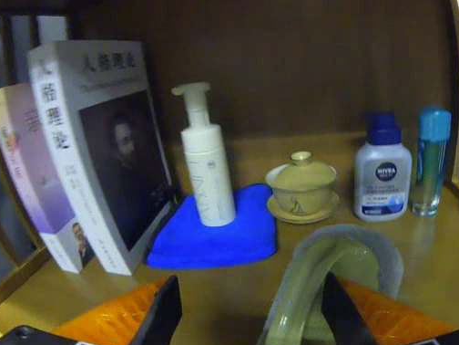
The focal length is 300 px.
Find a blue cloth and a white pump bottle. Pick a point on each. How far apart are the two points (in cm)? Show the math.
Blue cloth: pixel (189, 246), depth ≈ 28.8 cm
White pump bottle: pixel (206, 160), depth ≈ 30.6 cm
Gap in the image plane ≈ 10.2 cm
Depth gap = 30.6 − 28.8 = 1.8 cm
Total distance = √(gap in the image plane² + depth gap²) = √(10.2² + 1.8²) = 10.4 cm
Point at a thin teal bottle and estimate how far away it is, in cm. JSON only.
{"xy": [433, 117], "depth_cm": 25.9}
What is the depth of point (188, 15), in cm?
33.8
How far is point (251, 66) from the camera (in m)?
0.357
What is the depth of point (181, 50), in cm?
35.8
